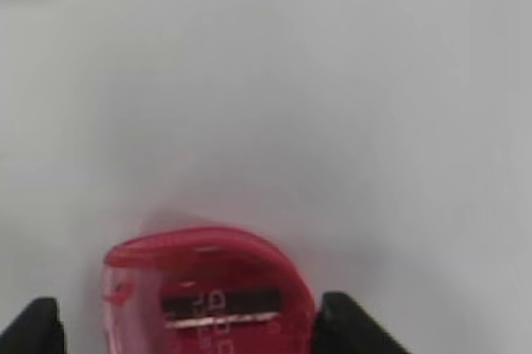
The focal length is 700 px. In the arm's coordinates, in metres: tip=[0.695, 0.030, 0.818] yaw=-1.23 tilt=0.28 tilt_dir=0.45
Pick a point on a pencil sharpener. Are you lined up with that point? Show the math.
Pencil sharpener: at (209, 326)
Going straight down, the gripper lands at: (184, 304)
Offset right in the picture: about 0.005 m
Offset up in the picture: about -0.004 m
Picture right, in the arm's axes = (cos(yaw), sin(yaw)) = (cos(-1.23), sin(-1.23)) = (0.334, -0.942)
Picture up, in the arm's axes = (-sin(yaw), cos(yaw)) = (0.942, 0.334)
Move = offset right * picture right + offset up * picture up = 0.005 * (0.334, -0.942) + (-0.004) * (0.942, 0.334) = (-0.002, -0.006) m
Goal = tip + move = (0.695, 0.030) + (-0.002, -0.006) = (0.693, 0.024) m
Distance to move = sqrt((-0.002)^2 + (-0.006)^2) = 0.006 m
Lined up (within 0.02 m)? 0.006 < 0.02, so yes
